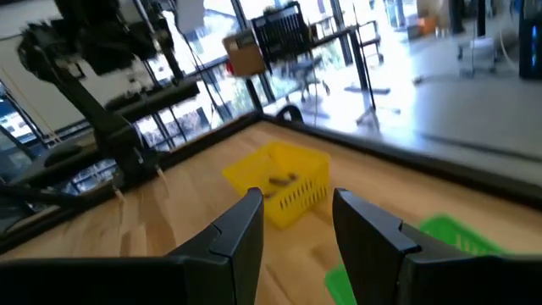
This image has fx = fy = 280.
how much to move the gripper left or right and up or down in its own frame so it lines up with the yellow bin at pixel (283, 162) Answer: 1 mm right and 127 mm down
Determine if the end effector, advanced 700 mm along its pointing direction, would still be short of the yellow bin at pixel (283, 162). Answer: no
